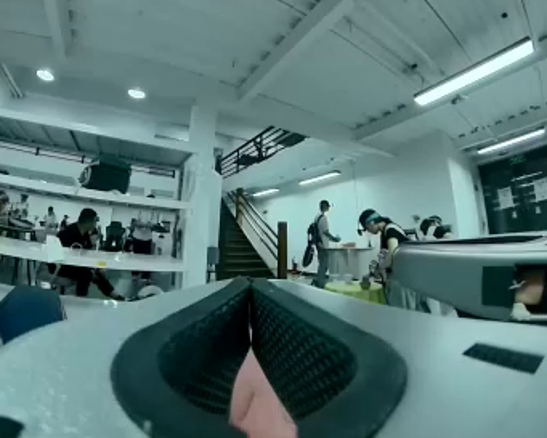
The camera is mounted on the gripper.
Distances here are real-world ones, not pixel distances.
measured distance the spot at 268,103 to the spot at 424,16: 183 cm
the spot at 313,81 / the spot at 347,172 distance: 291 cm
true distance the spot at 321,93 to the spot at 366,133: 115 cm
farther of the spot at 366,133 and the spot at 321,93: the spot at 366,133
